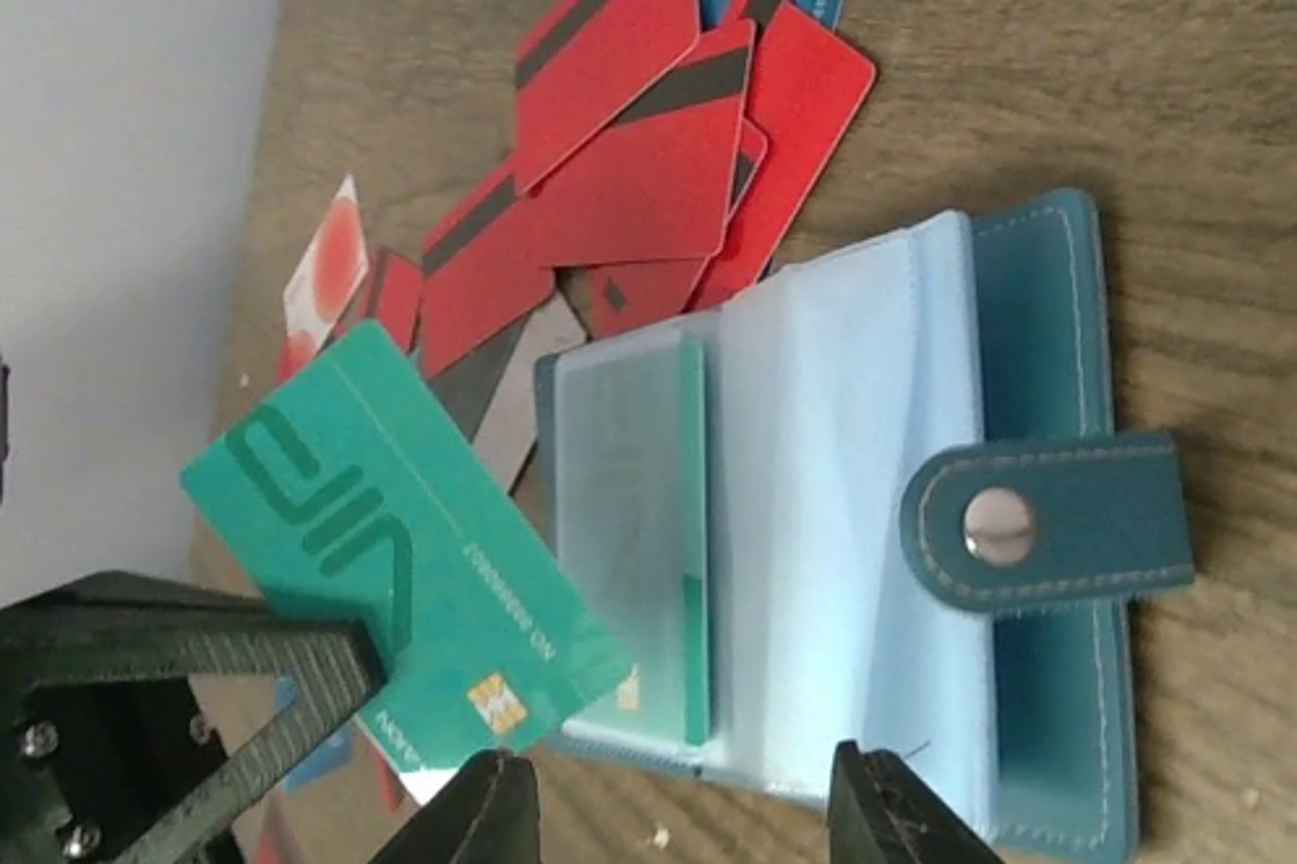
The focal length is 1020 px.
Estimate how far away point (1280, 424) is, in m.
0.139
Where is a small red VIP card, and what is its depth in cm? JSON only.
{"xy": [627, 24], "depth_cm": 26.9}
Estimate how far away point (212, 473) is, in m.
0.203
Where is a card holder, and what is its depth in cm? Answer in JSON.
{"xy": [912, 385], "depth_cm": 16.3}
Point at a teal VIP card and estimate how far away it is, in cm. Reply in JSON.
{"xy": [348, 497], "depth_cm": 19.9}
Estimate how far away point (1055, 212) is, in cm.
16.1
